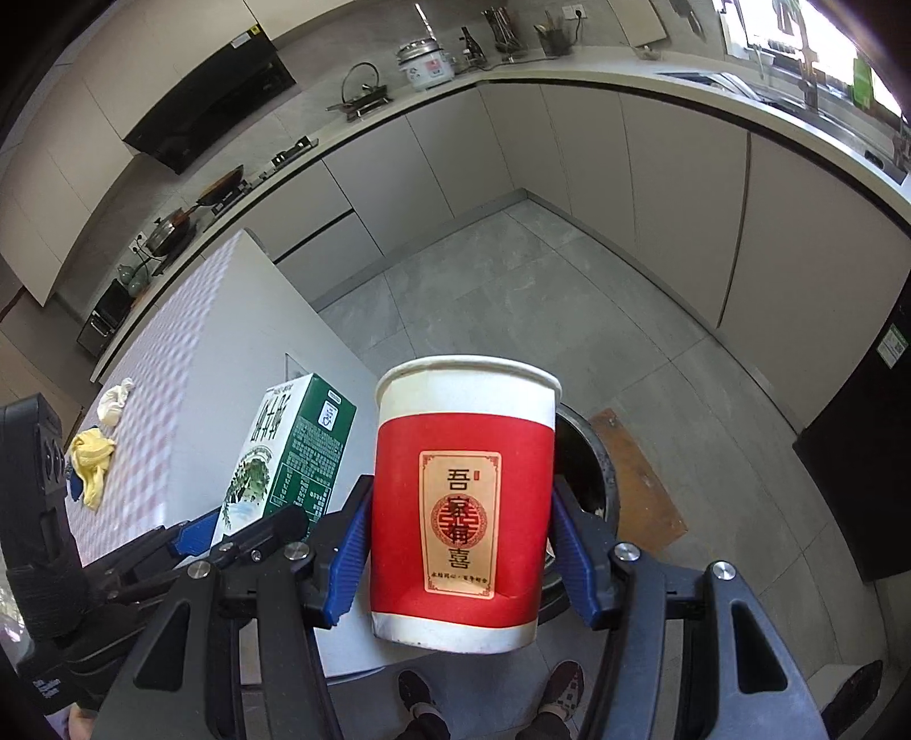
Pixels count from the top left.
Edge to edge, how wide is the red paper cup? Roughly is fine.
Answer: Approx. 5 cm
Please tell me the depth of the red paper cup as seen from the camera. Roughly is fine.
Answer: Approx. 9 cm
